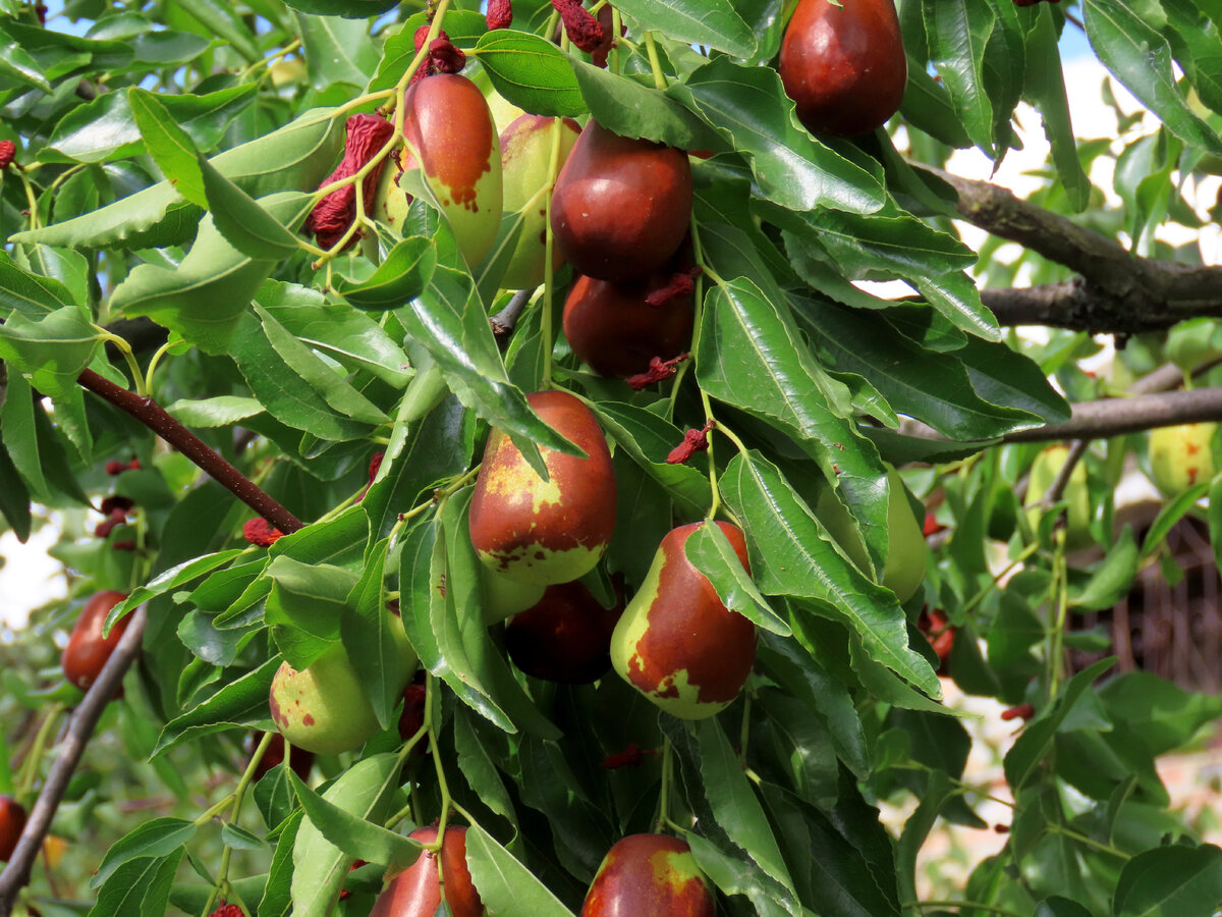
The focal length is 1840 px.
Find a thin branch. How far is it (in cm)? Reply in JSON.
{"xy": [190, 450], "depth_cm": 42.7}
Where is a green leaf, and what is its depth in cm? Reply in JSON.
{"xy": [817, 564], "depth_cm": 35.7}
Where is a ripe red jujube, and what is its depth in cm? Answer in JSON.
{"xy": [551, 505], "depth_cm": 36.2}
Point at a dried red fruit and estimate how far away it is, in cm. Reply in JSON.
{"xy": [348, 166], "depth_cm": 39.9}
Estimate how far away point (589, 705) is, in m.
0.458
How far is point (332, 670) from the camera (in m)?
0.397
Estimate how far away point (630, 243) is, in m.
0.386
